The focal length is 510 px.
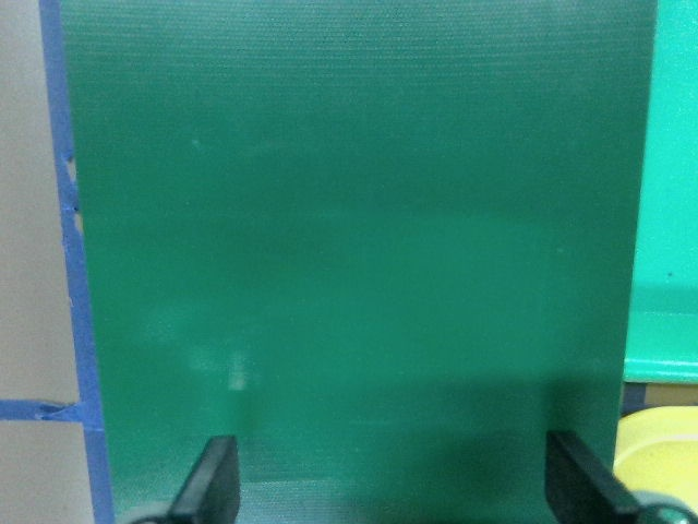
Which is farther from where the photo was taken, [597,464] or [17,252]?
[17,252]

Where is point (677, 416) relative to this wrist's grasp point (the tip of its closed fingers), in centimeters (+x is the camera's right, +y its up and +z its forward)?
(11.2, -0.1, 3.1)

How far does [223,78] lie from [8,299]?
0.513 ft

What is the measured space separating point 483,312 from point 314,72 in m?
0.078

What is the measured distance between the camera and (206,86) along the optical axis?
129mm

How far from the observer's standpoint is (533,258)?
0.448 feet

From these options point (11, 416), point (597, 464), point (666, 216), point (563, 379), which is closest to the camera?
point (597, 464)

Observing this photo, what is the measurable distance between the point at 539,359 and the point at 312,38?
0.105 m

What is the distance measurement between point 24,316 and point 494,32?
214 mm

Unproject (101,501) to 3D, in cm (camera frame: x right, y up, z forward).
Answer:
(-11.5, -11.0, 23.3)

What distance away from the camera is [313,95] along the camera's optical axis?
0.129 m

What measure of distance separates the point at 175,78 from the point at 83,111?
25 mm

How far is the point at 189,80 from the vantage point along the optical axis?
129mm

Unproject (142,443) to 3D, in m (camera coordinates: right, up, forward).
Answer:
(-0.061, -0.053, 0.148)

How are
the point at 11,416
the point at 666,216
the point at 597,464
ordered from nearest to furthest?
1. the point at 597,464
2. the point at 666,216
3. the point at 11,416

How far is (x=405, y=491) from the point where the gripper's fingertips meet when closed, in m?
0.015

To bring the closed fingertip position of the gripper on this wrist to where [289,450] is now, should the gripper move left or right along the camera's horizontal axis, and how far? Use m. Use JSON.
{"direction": "left", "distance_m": 0.030}

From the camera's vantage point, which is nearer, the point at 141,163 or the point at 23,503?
the point at 141,163

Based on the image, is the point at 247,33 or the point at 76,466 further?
the point at 76,466

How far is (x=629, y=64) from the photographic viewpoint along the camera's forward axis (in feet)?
0.416

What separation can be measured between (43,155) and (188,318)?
11.8 centimetres

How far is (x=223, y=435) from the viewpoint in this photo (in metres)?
0.147

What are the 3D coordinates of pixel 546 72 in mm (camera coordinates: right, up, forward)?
(49, 48, 128)

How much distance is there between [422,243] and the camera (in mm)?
137

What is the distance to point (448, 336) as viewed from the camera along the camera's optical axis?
14.1 cm

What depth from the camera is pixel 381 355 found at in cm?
14.3

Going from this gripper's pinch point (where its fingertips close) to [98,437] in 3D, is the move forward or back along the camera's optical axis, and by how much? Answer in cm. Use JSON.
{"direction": "forward", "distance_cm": 6.7}
